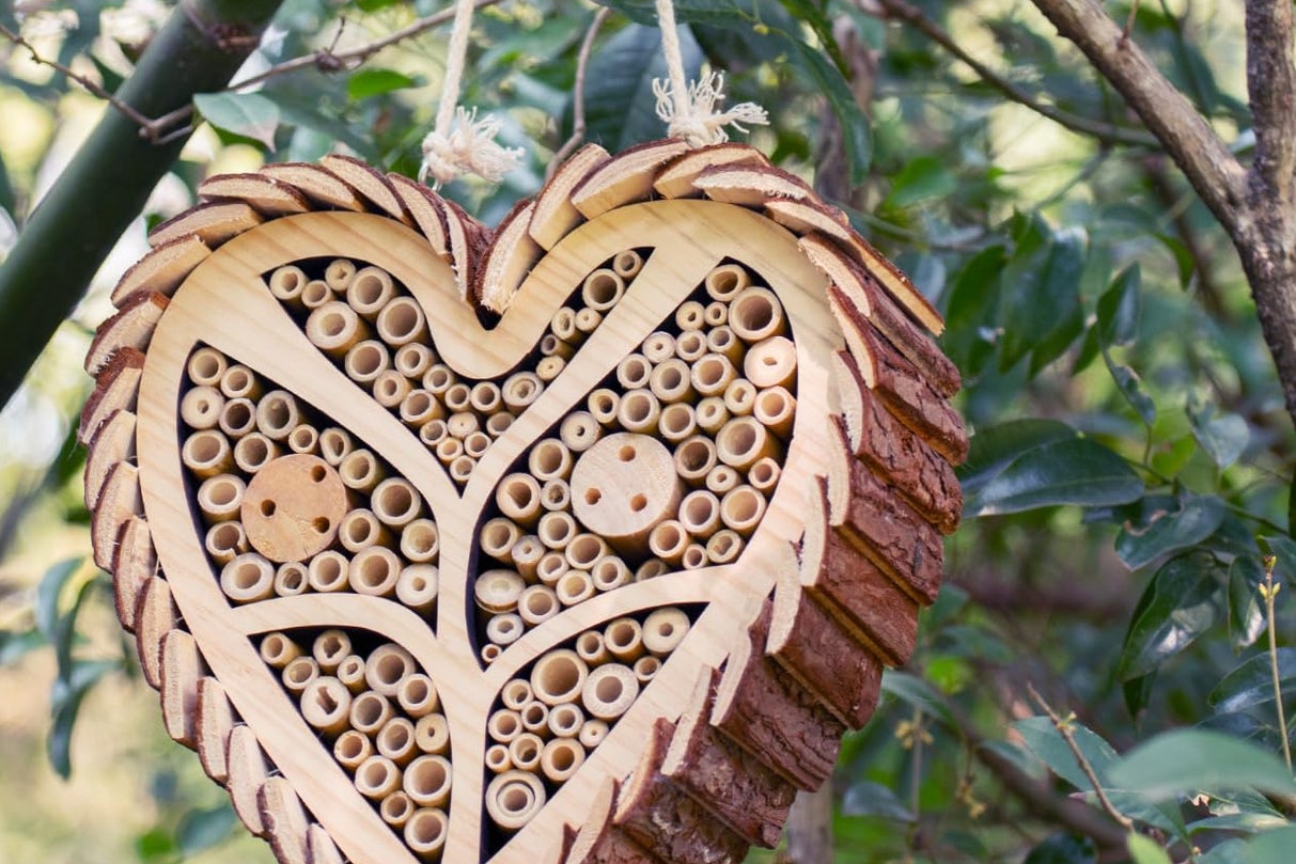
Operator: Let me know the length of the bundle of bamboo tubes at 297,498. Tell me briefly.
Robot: It's about 10.2 centimeters long.
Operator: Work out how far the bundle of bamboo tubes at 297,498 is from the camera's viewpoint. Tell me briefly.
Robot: Maybe 78.7 centimeters.
